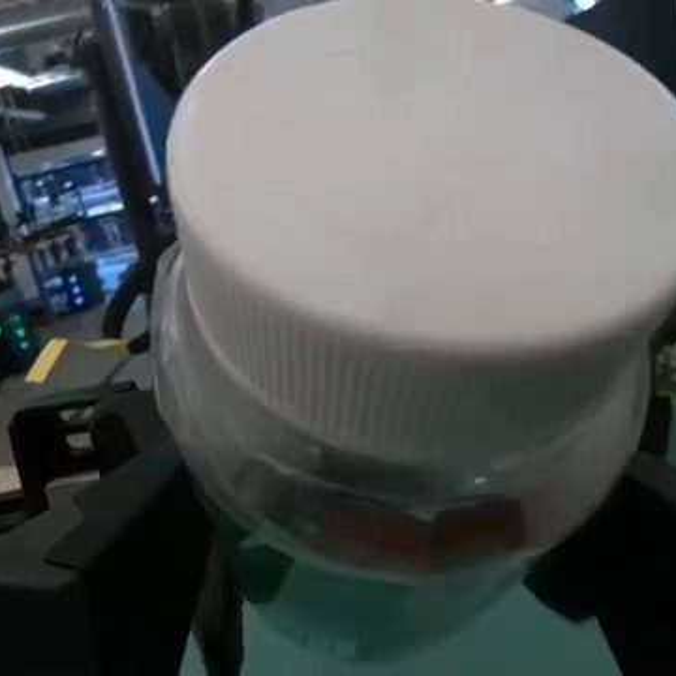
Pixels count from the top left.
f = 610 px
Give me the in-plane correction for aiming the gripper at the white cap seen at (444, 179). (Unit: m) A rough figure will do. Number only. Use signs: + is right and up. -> (0.00, 0.05)
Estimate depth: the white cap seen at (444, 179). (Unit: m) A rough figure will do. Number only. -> 0.05
